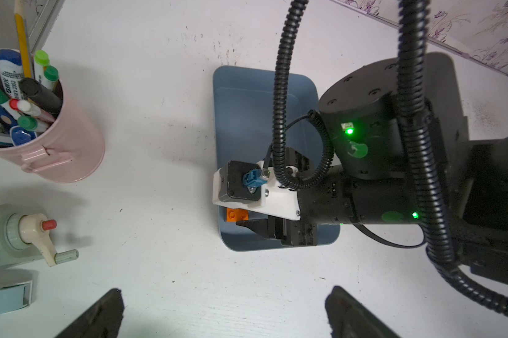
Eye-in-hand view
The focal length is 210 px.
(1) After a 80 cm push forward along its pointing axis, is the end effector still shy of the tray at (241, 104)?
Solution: No
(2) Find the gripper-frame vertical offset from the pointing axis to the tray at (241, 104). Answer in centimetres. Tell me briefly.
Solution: You'd move 3.5 cm up.
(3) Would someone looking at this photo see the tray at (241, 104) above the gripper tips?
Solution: Yes.
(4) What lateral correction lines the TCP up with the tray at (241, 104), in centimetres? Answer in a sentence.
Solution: Relative to the jaws, the side-to-side position of the tray at (241, 104) is 2.7 cm to the right.
